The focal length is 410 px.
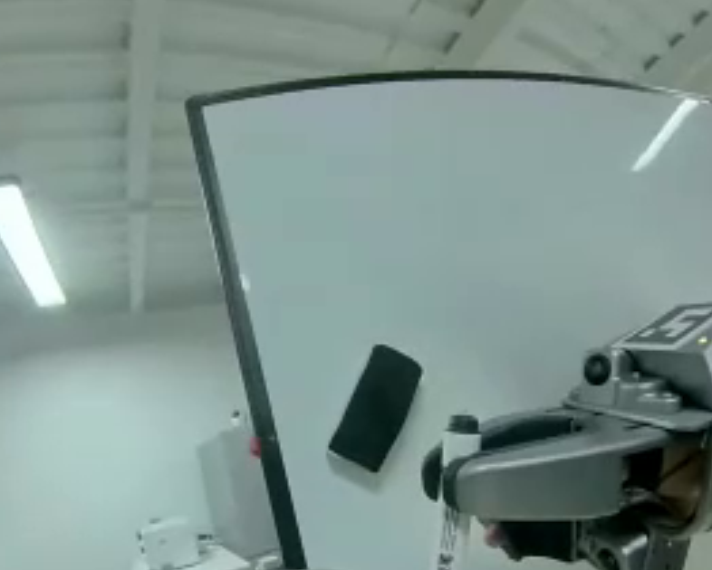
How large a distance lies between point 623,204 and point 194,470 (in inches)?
122.57

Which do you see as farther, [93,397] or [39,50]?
[93,397]

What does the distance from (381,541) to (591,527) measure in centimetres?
20.3

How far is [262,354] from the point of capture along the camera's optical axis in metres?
0.389

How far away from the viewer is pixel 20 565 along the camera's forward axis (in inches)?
71.44

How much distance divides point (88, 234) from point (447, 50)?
7.953 ft

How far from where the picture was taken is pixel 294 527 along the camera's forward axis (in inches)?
12.78

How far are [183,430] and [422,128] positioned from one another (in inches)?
118.91

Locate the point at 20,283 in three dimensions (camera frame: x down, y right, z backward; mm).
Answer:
(-110, -2541, -2531)

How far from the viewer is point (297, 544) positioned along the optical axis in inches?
12.53

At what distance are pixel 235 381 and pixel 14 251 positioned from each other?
2.038 metres

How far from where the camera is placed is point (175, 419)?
2.874m

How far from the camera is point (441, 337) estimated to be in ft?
1.421

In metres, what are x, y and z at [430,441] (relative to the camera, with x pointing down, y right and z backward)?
(0.150, 0.077, -0.384)

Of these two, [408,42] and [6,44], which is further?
[408,42]

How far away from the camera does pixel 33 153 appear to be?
1704mm

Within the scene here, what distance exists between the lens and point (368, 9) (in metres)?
1.779

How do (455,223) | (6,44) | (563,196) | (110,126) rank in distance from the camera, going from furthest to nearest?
(110,126) > (6,44) > (563,196) > (455,223)

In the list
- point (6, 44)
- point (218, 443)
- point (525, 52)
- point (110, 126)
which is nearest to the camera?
point (6, 44)

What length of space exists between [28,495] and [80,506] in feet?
1.319

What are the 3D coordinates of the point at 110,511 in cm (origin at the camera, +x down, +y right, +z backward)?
(161.6, -175.1, -231.4)

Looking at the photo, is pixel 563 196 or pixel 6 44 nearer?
pixel 563 196

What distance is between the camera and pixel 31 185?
1870mm
